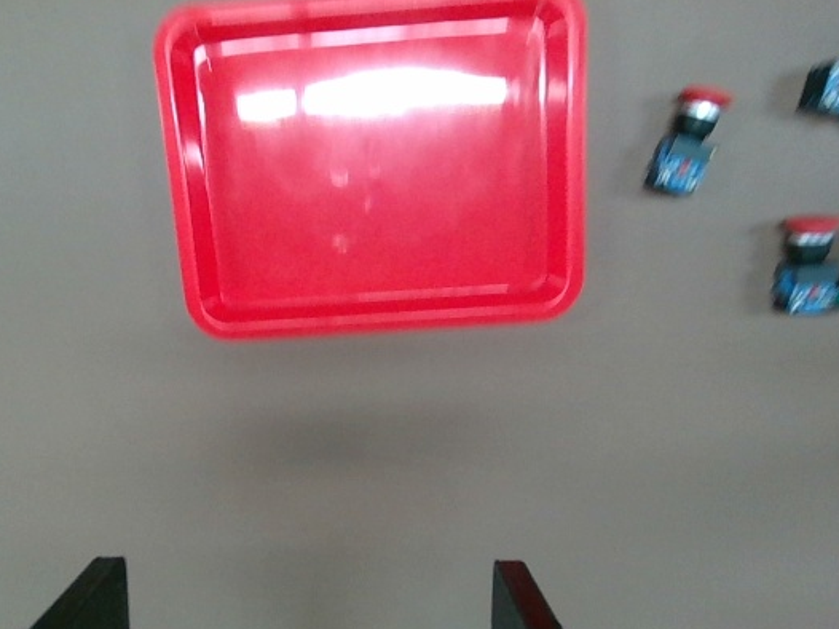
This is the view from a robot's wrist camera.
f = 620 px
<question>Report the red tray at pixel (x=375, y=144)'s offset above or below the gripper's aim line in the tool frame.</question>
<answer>19.2 cm up</answer>
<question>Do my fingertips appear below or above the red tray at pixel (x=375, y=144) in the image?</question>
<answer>Below</answer>
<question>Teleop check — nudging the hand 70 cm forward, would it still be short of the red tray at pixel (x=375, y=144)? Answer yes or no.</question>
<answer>No</answer>
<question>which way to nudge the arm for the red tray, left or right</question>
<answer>Right</answer>
